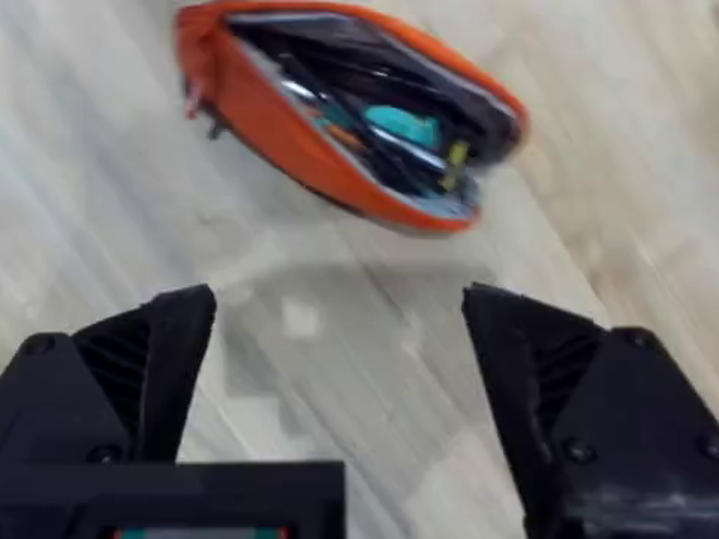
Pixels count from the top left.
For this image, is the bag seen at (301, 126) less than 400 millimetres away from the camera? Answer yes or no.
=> Yes
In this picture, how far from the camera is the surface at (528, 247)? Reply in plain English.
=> Maybe 417 millimetres.
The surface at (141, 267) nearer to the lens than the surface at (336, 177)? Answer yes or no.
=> No
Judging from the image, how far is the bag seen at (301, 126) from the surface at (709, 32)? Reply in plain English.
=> I'd say 331 millimetres.
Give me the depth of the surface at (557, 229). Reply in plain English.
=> The camera is 419 millimetres from the surface at (557, 229).
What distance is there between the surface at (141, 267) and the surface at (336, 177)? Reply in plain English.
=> I get 164 millimetres.
